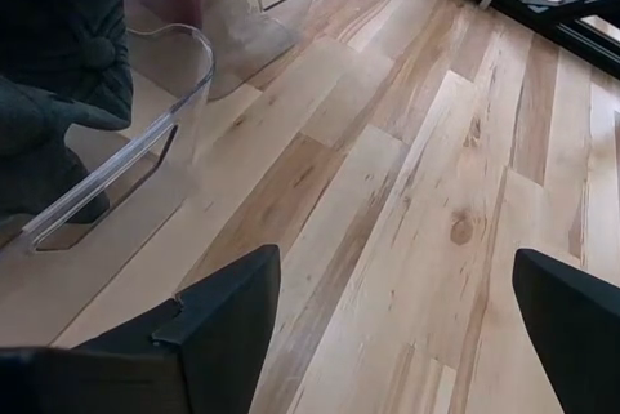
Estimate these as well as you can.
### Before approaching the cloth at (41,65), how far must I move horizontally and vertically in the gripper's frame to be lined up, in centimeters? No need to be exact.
17 left, then 5 up

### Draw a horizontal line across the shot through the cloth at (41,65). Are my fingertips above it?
no

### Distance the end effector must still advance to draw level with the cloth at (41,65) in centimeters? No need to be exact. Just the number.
12

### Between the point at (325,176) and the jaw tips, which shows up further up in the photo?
the point at (325,176)

